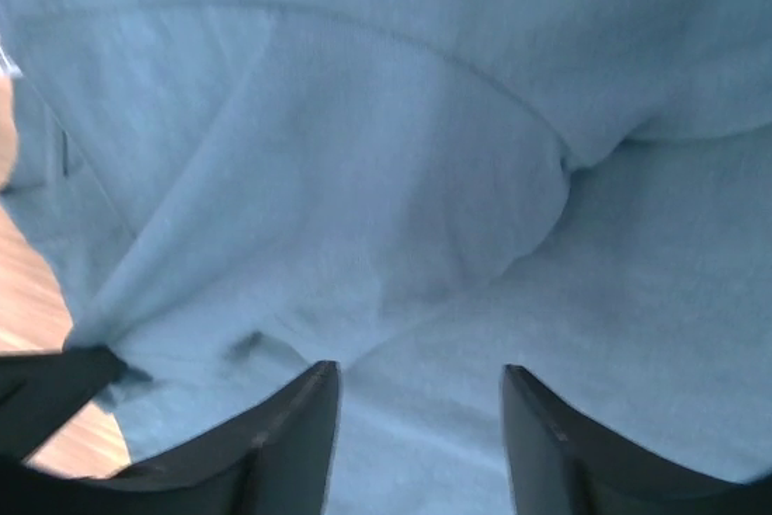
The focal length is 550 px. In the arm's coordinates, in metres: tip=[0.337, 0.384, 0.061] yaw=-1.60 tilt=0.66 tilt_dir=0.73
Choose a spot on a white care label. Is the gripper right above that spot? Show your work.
White care label: at (2, 65)
Where the gripper would land: (477, 321)
Offset right in the image ≈ -0.213 m
Offset up in the image ≈ 0.077 m
Image right, in the arm's axes = (cos(yaw), sin(yaw)) = (cos(-1.60), sin(-1.60)) = (-0.029, -1.000)
Image up, in the arm's axes = (-sin(yaw), cos(yaw)) = (1.000, -0.029)
Move = offset right × image right + offset up × image up = -0.213 × (-0.029, -1.000) + 0.077 × (1.000, -0.029) = (0.083, 0.211) m
New position = tip + move = (0.337, 0.384) + (0.083, 0.211) = (0.420, 0.595) m
Length of the move = √(0.083² + 0.211²) = 0.227 m
Lined up (within 0.02 m)? 0.227 ≥ 0.02, so no
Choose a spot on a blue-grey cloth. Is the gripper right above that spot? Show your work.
Blue-grey cloth: at (598, 181)
Where the gripper would land: (477, 321)
Offset right in the image ≈ 0.034 m
Offset up in the image ≈ 0.049 m
Image right, in the arm's axes = (cos(yaw), sin(yaw)) = (cos(-1.60), sin(-1.60)) = (-0.029, -1.000)
Image up, in the arm's axes = (-sin(yaw), cos(yaw)) = (1.000, -0.029)
Move = offset right × image right + offset up × image up = 0.034 × (-0.029, -1.000) + 0.049 × (1.000, -0.029) = (0.048, -0.035) m
New position = tip + move = (0.337, 0.384) + (0.048, -0.035) = (0.385, 0.349) m
Length of the move = √(0.048² + (-0.035)²) = 0.059 m
Lined up (within 0.02 m)? 0.059 ≥ 0.02, so no
